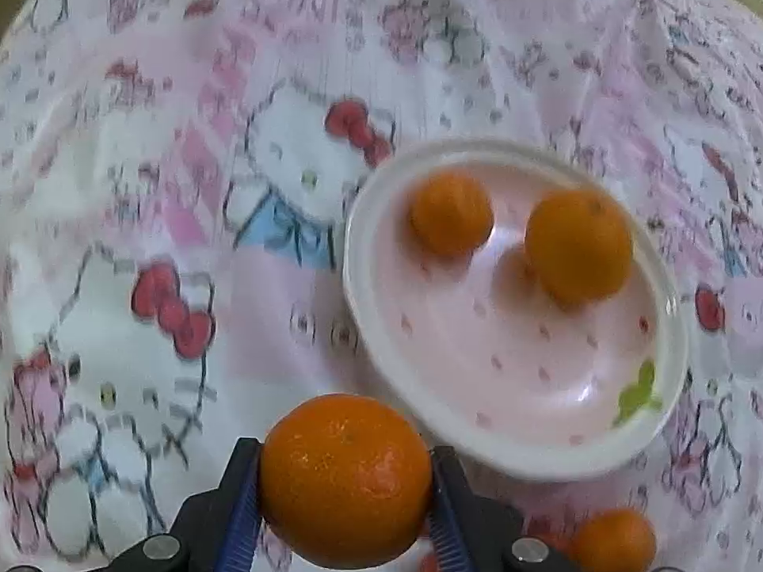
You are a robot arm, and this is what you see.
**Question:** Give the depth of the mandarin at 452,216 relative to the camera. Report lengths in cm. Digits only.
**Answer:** 23.2

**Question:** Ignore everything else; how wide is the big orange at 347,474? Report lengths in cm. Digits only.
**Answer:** 3.8

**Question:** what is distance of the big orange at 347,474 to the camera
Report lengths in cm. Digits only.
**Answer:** 10.0

